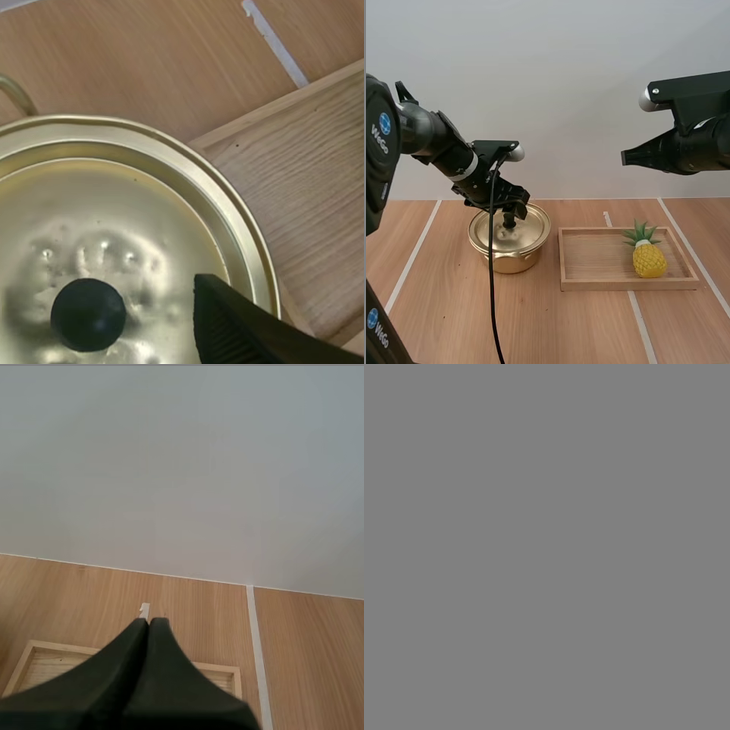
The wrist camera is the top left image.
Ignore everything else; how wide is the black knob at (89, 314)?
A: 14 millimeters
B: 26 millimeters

B

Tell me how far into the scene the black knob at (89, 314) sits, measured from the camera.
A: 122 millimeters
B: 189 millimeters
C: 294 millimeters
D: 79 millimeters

A

